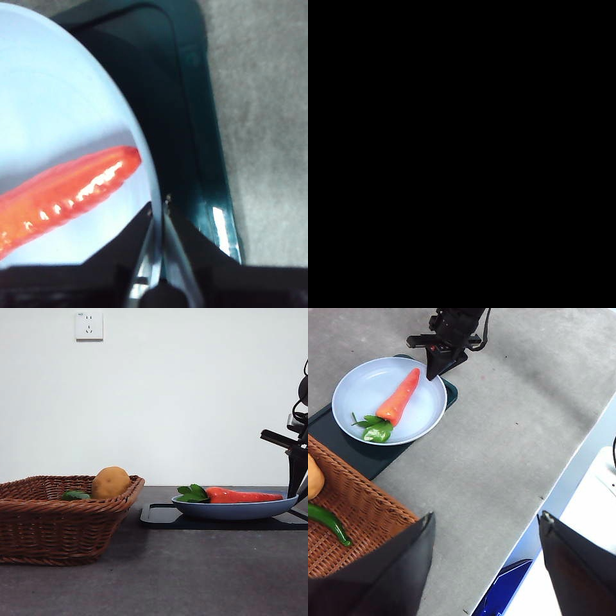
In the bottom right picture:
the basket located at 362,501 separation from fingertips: 346 millimetres
